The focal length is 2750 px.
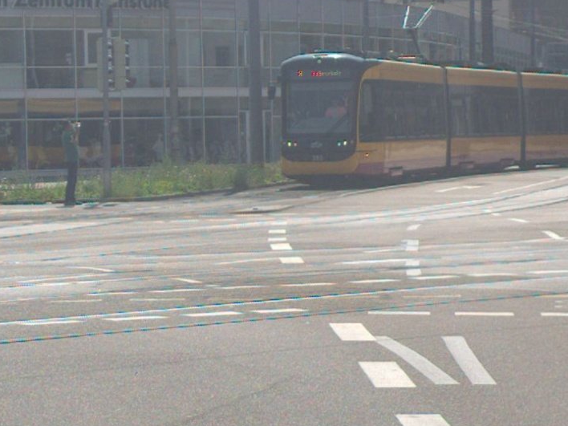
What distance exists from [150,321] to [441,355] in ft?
11.5

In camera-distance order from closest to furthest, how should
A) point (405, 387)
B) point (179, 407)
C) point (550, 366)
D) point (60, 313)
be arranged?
point (179, 407) → point (405, 387) → point (550, 366) → point (60, 313)

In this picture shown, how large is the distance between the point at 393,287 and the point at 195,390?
9.05 meters

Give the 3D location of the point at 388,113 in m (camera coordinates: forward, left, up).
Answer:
(69.81, -2.65, 2.51)

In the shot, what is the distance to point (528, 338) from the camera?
20011 millimetres

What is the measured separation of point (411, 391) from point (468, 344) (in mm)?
2612

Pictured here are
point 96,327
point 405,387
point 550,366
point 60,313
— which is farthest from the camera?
point 60,313

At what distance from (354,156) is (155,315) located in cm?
4718

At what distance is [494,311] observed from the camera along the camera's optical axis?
22.2 metres

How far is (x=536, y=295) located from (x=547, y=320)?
106 inches

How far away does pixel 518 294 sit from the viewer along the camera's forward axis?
24096 millimetres

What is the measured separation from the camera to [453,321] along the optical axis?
70.5 feet

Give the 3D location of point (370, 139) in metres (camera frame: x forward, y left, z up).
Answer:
(69.09, -2.17, 1.83)

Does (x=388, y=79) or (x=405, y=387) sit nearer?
(x=405, y=387)

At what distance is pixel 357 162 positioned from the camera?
69108mm

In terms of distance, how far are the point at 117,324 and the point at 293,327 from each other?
4.73 ft

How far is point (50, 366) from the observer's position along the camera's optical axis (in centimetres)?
1783

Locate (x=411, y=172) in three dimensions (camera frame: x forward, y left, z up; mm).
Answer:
(71875, -3324, 1064)

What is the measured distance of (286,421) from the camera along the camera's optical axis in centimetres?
1508

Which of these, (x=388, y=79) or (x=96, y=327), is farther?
(x=388, y=79)

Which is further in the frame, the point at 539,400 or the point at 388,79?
the point at 388,79

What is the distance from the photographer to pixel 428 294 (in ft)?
79.5

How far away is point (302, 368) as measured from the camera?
58.4ft
